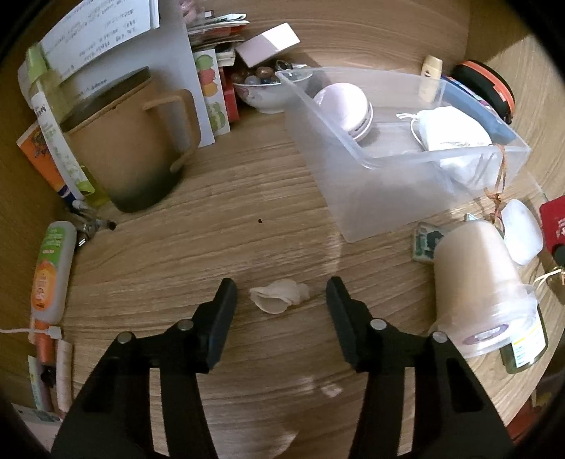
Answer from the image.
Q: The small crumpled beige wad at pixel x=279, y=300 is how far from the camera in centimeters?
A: 12
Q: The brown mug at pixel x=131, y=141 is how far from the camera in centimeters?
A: 12
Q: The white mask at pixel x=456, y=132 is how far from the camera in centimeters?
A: 15
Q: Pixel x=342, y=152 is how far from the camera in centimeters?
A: 10
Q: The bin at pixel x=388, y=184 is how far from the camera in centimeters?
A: 10
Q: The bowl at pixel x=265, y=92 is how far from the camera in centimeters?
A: 21
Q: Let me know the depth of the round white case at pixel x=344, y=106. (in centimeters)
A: 16
